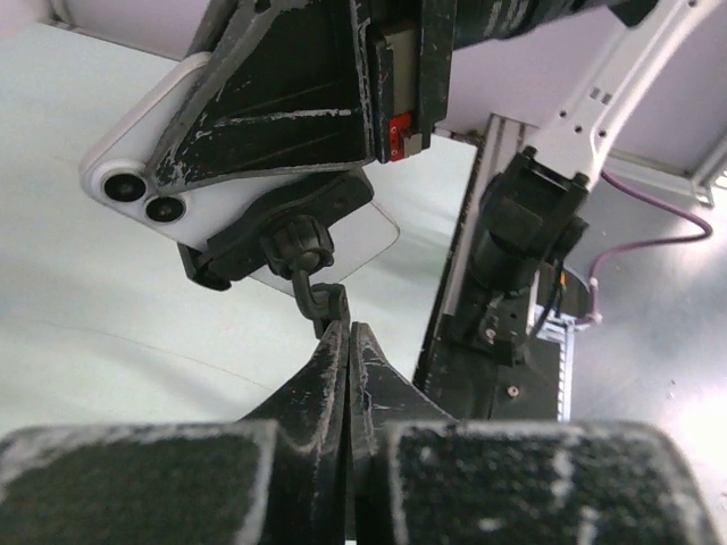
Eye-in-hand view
**Question:** Camera-to-pixel 40,360 range?
**Answer:** Roughly 404 mm from the viewpoint.

**Question:** How far away does pixel 277,70 sit from the point where this was shot?
**Answer:** I'd say 153 mm.

**Question:** Pixel 677,328 further away than pixel 28,374? Return a boolean.
**Answer:** true

**Question:** What depth does the camera see pixel 109,274 at?
**Answer:** Roughly 467 mm.

**Question:** Is distance camera to pixel 699,248 smaller than 400 mm? Return a boolean.
**Answer:** false

**Question:** What's the depth of pixel 82,513 in this frame?
**Answer:** Somewhere near 30 mm.

**Question:** If you stretched a string from pixel 40,360 straight to pixel 28,374, how long would it be?
**Answer:** Approximately 14 mm.

**Question:** Pixel 677,328 and pixel 109,274: distance?
**Answer:** Approximately 579 mm.

